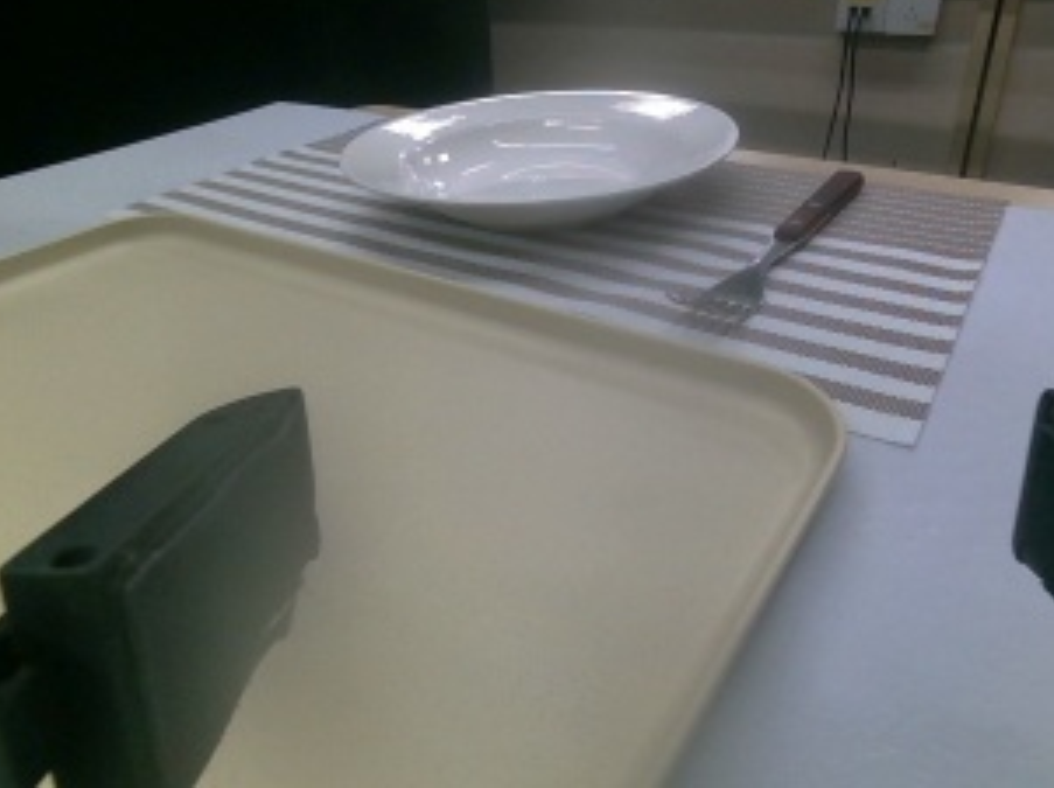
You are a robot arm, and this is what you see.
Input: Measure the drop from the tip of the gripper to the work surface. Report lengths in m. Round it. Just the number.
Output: 0.07
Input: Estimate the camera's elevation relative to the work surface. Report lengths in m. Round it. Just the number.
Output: 0.14
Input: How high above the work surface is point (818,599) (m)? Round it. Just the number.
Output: 0.00
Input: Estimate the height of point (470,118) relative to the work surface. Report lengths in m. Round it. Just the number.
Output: 0.03
